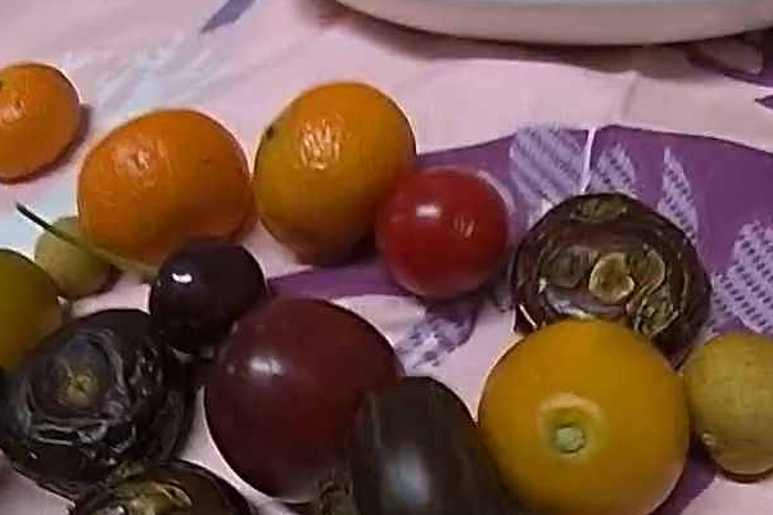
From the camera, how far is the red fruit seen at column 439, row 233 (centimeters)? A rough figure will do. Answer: About 16 centimeters from the camera.
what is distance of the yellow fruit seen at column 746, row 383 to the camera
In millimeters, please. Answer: Depth: 130 millimeters.
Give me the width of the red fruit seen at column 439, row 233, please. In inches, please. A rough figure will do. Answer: roughly 1 inch
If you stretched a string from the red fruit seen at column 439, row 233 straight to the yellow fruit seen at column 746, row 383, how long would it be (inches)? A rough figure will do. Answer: About 3 inches apart.
